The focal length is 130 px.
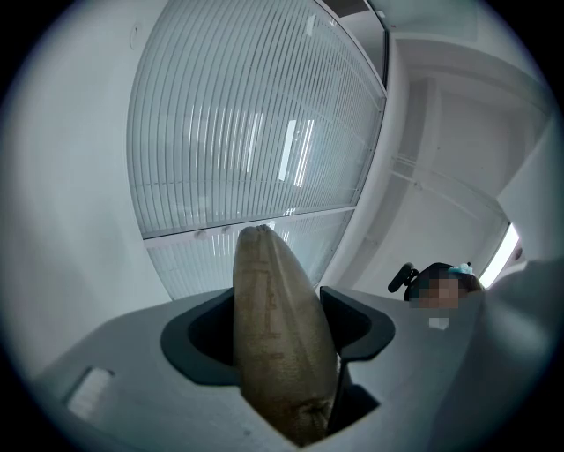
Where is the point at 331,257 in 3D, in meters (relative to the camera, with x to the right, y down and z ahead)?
(0.554, 0.385, 1.418)

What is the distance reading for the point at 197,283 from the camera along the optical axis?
1.601 ft

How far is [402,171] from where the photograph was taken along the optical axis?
1304mm

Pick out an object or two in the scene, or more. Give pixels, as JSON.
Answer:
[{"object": "glasses case", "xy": [269, 299]}]

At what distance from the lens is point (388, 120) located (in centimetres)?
78.9

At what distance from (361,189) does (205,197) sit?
116.7 centimetres

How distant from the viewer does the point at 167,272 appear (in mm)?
380

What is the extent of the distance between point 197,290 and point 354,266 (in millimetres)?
2472

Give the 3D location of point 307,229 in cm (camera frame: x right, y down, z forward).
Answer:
(15.8, 4.4, 84.0)

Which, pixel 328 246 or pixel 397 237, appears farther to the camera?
pixel 397 237

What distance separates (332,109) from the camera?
495mm

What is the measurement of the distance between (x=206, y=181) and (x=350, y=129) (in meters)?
0.822

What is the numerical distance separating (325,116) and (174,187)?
2.173 feet

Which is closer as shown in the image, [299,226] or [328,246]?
[299,226]

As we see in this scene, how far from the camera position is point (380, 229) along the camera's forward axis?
1.777 meters

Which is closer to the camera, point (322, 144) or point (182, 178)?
point (182, 178)

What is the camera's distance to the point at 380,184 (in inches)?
53.53

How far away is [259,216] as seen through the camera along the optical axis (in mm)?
550
